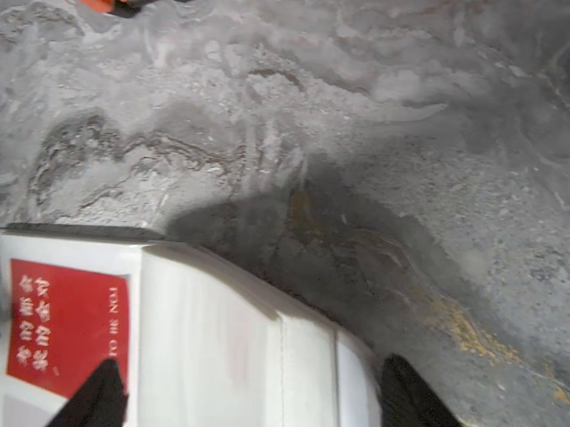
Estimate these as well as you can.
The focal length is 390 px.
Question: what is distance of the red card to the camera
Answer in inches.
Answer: 11.2 in

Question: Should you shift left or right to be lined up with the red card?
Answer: left

